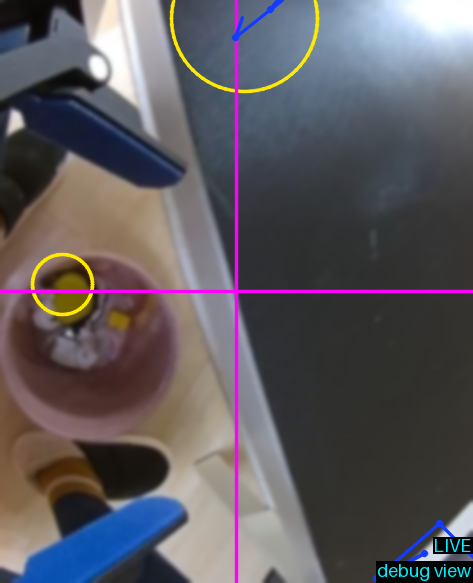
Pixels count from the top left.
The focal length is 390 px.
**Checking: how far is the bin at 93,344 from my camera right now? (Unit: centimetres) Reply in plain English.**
It's 57.5 centimeters away.

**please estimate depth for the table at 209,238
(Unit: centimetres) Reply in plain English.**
The table at 209,238 sits about 19.5 centimeters away.

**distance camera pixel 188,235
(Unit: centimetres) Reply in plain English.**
Around 21.7 centimeters.

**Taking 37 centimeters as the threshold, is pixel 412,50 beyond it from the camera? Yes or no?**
No

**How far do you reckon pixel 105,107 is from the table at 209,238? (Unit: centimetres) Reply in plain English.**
Straight line: 11.8 centimeters.

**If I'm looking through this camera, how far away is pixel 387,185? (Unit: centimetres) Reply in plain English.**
The camera is 23.9 centimeters from pixel 387,185.

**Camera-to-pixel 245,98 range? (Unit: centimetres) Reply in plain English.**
It's about 18.8 centimeters away.

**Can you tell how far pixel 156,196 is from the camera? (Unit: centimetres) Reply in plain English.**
61.8 centimeters, roughly.

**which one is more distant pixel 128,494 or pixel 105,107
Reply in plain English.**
Pixel 128,494, it's more distant.

